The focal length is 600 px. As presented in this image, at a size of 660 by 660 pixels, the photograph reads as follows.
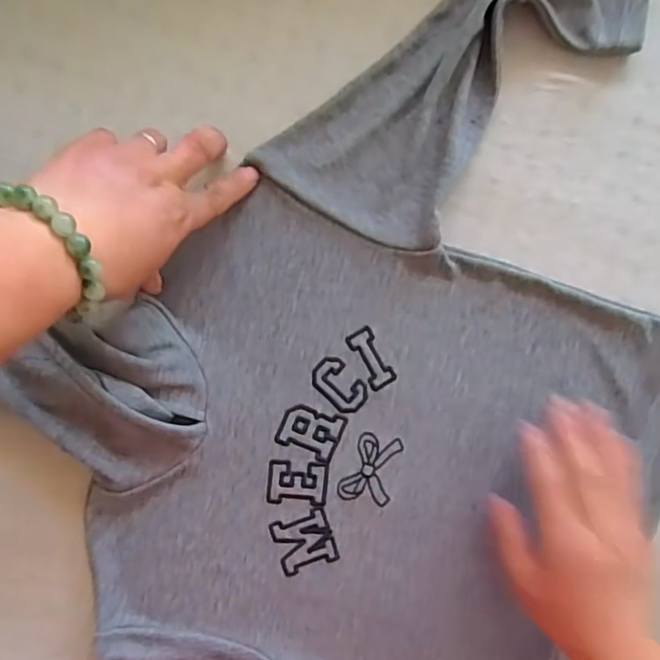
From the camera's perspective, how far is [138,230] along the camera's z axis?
36.0 cm

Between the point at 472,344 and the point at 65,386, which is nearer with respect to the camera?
the point at 65,386

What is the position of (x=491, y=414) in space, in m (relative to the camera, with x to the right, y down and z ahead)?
(0.124, 0.069, 0.465)

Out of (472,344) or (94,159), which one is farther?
(472,344)

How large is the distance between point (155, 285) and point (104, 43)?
17.7cm

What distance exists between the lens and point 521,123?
1.566 ft

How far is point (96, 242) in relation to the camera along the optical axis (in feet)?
1.11

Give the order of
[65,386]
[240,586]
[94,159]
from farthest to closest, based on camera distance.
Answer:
[240,586]
[65,386]
[94,159]

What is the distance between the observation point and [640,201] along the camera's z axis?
47.9cm

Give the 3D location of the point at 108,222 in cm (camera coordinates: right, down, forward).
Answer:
(-12.5, -5.6, 34.7)

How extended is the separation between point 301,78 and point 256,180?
80 millimetres

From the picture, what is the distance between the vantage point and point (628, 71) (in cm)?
48.1

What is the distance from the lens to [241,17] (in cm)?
47.1

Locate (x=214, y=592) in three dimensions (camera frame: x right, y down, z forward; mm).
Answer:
(-93, 209, 443)

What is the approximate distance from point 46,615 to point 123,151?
14.24 inches

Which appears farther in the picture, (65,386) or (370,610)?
(370,610)

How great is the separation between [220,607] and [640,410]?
0.36 metres

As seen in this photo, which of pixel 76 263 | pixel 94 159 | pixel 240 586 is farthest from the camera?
pixel 240 586

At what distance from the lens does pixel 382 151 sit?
0.47 meters

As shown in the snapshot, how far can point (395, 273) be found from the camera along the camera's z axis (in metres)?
0.46

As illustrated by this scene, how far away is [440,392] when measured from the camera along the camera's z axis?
1.522 feet

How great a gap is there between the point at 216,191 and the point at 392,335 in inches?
6.40

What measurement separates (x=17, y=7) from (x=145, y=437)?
1.051ft
